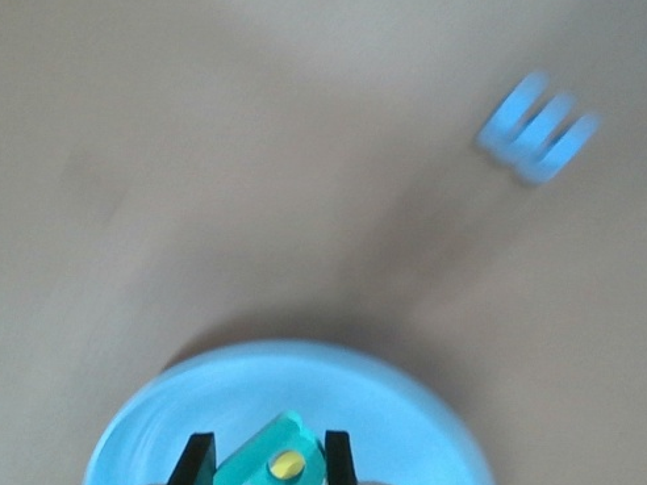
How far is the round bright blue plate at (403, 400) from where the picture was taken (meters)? 0.225 m
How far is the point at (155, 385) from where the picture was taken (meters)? 0.221 m
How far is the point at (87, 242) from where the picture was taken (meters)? 0.233 m
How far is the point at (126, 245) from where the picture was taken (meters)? 0.232 m
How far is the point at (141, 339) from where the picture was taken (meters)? 0.242 m
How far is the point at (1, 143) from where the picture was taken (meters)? 0.225 m
